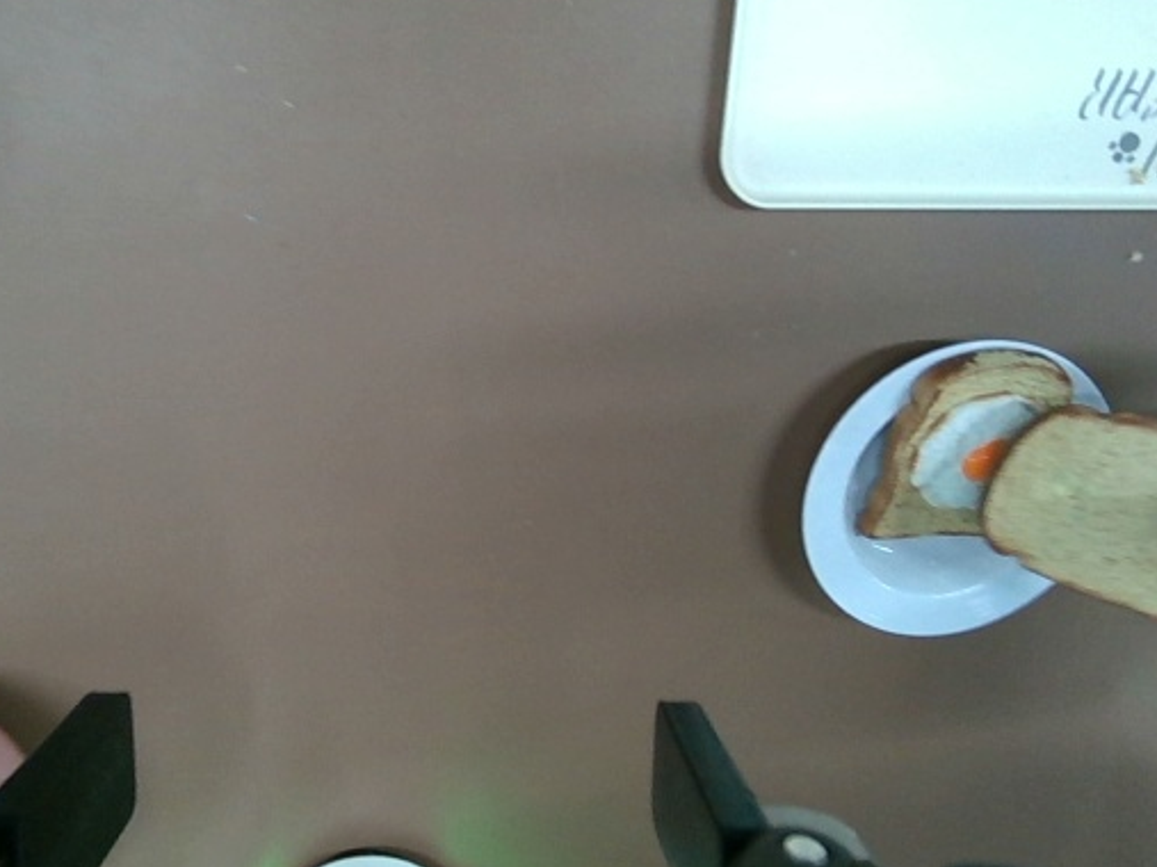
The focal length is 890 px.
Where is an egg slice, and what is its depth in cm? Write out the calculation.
Pixel: (955, 466)
Opposite edges: (931, 504), (1002, 395)
Span in the image = √((1002 − 931)² + (504 − 395)²) = 130 px
Physical span ≈ 8.5 cm
Distance from the camera = focal length × physical span / span in the image = 890 × 8.5 / 130 = 58.2 cm
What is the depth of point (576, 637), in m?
0.652
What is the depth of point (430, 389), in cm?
58.0
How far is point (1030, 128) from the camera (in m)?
0.549
